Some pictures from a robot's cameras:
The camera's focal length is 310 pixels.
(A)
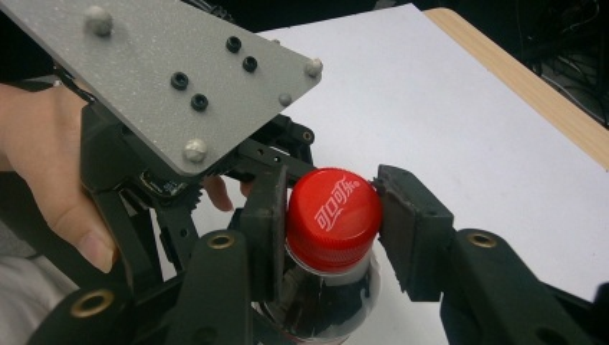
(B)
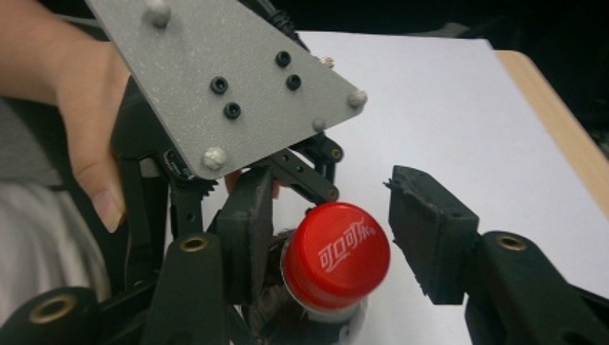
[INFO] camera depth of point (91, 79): 144 millimetres
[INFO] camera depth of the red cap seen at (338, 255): 82 millimetres
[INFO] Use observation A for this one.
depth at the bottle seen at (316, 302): 128 millimetres
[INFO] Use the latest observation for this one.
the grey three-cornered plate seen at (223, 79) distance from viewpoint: 68 millimetres
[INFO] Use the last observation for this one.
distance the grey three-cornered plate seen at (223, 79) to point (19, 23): 213 millimetres
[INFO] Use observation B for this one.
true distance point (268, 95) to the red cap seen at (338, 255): 44 millimetres
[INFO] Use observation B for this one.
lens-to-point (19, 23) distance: 192 millimetres
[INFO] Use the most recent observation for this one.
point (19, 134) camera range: 971 millimetres
